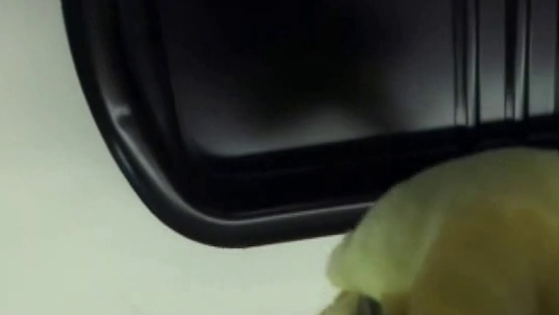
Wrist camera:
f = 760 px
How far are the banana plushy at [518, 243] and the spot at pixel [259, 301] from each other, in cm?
About 17.0 cm.
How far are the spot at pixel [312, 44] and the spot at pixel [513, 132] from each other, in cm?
About 8.0 cm.
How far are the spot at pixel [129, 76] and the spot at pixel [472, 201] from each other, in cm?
About 13.0 cm.
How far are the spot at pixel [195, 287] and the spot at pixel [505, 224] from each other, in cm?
About 17.4 cm.
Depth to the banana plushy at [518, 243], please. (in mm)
About 143 mm from the camera.
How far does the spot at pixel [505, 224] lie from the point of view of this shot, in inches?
5.7 in, roughly.
